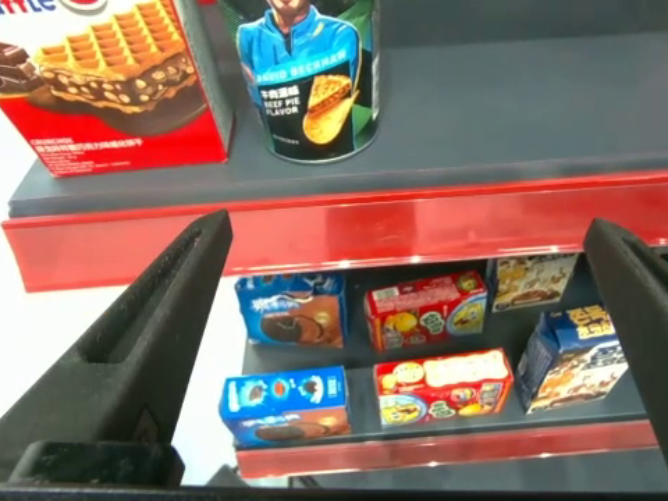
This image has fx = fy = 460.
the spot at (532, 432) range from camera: 521 mm
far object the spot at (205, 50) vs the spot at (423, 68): The spot at (423, 68)
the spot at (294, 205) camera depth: 232 mm
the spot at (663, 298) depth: 88 mm
